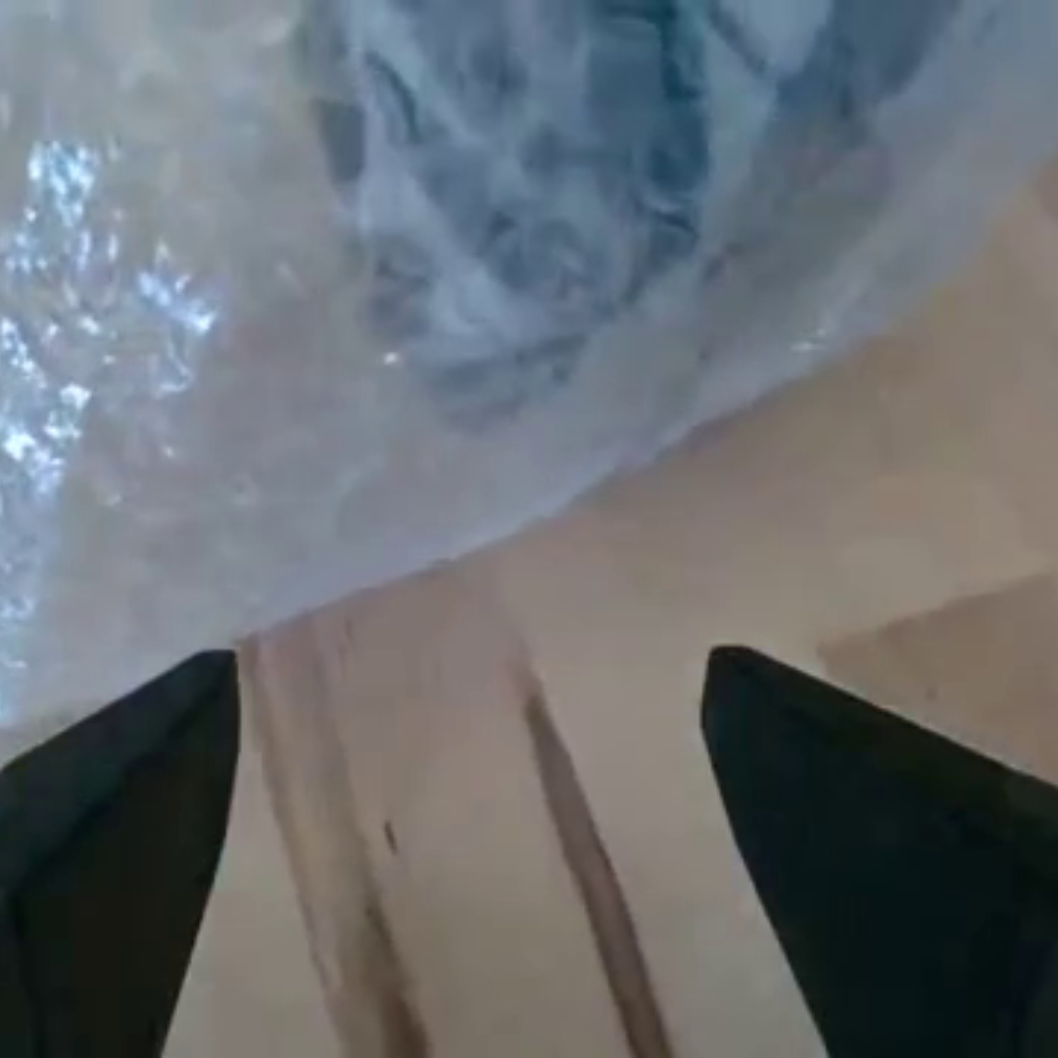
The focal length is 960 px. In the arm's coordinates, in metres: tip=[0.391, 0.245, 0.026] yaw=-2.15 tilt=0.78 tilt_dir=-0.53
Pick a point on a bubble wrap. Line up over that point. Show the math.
Bubble wrap: at (145, 310)
Going straight down, the gripper lands at: (484, 752)
Gap right in the picture: about -0.055 m
Gap up in the picture: about 0.074 m
Picture right, in the arm's axes = (cos(yaw), sin(yaw)) = (cos(-2.15), sin(-2.15)) = (-0.547, -0.837)
Picture up, in the arm's axes = (-sin(yaw), cos(yaw)) = (0.837, -0.547)
Move = gap right * picture right + gap up * picture up = -0.055 * (-0.547, -0.837) + 0.074 * (0.837, -0.547) = (0.092, 0.006) m
New position = tip + move = (0.391, 0.245) + (0.092, 0.006) = (0.483, 0.251) m
Length of the move = sqrt(0.092^2 + 0.006^2) = 0.092 m
Lined up before moving (within 0.02 m)? 0.092 >= 0.02, so no
